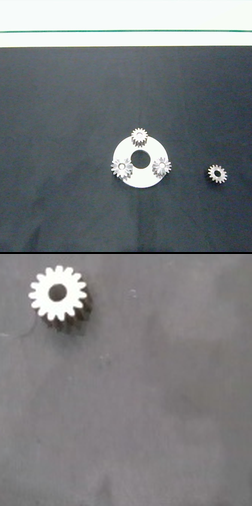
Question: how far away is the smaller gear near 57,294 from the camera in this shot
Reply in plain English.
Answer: About 35.8 centimetres.

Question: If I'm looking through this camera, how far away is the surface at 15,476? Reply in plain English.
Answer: I'd say 35.0 centimetres.

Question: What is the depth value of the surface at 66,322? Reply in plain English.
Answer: 35.2 centimetres or so.

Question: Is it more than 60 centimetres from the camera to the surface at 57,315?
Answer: No

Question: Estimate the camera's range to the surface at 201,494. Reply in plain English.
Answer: 33.1 centimetres from the camera.

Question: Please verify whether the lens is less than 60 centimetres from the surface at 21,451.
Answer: Yes

